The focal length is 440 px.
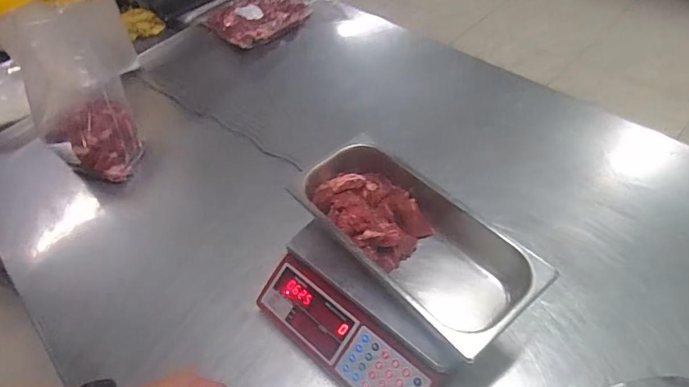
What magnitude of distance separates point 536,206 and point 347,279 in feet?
1.421

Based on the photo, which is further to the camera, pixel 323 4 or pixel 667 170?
pixel 323 4

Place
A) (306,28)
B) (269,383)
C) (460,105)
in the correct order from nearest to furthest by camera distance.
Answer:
1. (269,383)
2. (460,105)
3. (306,28)

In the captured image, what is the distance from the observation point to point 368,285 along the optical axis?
0.630 m

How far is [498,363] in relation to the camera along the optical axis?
64.4 centimetres

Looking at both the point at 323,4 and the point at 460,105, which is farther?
the point at 323,4

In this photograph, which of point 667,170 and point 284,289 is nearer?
point 284,289

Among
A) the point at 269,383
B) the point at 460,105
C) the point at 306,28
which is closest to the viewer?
the point at 269,383

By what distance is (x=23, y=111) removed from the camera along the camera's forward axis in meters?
1.083

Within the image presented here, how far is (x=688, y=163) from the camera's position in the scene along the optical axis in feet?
2.657

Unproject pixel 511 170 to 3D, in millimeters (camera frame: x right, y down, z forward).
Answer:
(348, -48, 927)

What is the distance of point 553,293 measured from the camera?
71.3cm

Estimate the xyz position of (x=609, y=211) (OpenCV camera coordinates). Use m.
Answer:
(0.491, 0.034, 0.829)

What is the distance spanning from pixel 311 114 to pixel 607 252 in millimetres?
693

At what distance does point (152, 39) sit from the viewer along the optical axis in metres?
1.217

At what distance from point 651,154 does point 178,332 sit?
3.024 ft

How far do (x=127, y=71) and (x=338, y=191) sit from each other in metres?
0.779

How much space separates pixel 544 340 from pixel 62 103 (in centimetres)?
101.5

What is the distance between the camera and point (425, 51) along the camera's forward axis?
1.107m

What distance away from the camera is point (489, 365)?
642 millimetres

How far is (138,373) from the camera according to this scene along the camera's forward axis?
2.337ft

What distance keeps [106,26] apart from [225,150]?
41.6 cm

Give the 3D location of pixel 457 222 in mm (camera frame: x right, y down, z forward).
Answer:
(182, 48, 712)
